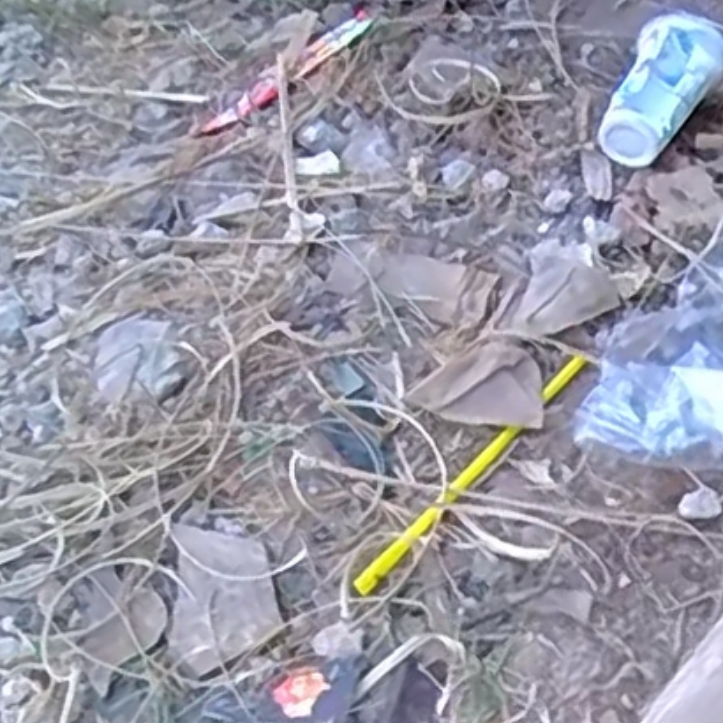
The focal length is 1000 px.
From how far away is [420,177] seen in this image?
2.284 feet

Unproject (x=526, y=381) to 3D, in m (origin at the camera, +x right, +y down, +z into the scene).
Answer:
(0.092, 0.011, 0.557)

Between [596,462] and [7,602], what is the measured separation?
301 mm

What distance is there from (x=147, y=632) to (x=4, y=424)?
177 mm

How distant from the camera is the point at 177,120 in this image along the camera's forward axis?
77.7 cm

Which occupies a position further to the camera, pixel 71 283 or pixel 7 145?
pixel 7 145

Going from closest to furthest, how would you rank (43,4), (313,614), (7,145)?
(313,614), (7,145), (43,4)

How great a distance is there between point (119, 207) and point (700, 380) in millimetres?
409

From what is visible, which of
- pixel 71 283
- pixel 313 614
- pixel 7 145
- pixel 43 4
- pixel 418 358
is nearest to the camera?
pixel 313 614

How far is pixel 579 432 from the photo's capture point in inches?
20.73

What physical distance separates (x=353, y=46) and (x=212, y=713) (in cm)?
54.9

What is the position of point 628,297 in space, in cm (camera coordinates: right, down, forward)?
(15.9, -3.8, 59.5)

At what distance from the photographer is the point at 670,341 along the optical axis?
1.847 ft

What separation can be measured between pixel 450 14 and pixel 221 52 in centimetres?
20.0

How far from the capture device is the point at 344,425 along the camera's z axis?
0.53m

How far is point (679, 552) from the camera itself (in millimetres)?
481

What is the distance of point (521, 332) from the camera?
1.925 ft

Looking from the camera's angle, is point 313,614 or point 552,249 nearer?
point 313,614

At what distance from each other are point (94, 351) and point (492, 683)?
313 mm

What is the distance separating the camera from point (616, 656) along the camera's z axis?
44.1cm

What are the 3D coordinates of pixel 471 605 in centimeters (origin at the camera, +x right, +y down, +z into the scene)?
(5.2, 11.4, 47.0)

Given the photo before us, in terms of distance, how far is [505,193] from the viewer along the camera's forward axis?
68.9 centimetres
